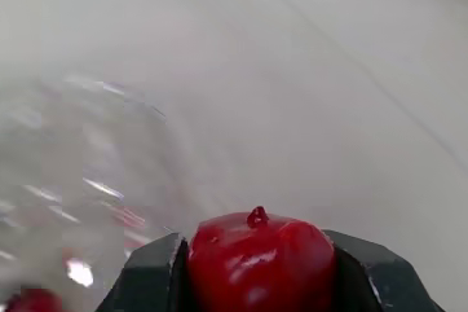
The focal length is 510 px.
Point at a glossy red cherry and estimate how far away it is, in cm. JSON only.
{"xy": [260, 267], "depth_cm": 7.8}
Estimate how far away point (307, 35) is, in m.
0.37
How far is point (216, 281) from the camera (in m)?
0.08
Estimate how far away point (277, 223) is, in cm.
8.5
